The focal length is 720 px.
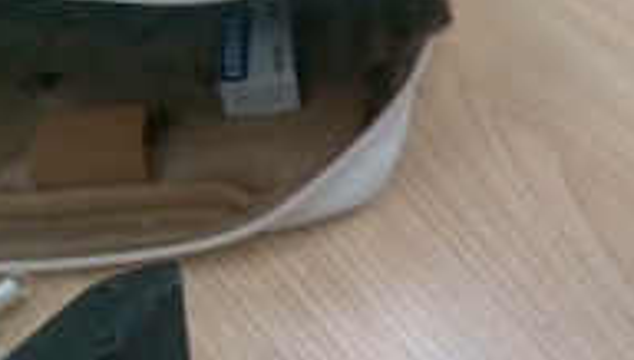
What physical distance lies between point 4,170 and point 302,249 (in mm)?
73

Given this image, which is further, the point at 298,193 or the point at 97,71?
the point at 97,71

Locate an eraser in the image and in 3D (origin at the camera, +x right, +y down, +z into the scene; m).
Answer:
[259,57], at (-0.013, -0.028, 0.177)

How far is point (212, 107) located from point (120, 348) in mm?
110

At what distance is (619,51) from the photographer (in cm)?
19.2

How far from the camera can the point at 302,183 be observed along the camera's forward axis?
166 mm

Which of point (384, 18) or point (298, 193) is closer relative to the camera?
point (298, 193)

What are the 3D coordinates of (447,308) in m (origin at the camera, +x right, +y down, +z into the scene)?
(0.029, 0.029, 0.156)

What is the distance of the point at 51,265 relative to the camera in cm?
17.1

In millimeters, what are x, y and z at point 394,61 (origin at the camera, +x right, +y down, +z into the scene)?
(19, -28, 176)

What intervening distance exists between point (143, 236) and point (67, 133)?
0.029 metres

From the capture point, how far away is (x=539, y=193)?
6.68 inches

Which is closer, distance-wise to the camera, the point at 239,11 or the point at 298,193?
the point at 298,193

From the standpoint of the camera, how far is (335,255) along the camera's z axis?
0.549 ft

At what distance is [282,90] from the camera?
174 millimetres

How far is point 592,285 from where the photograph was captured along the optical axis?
0.154m

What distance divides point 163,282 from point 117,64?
0.111 m

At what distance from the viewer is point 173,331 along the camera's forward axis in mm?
90
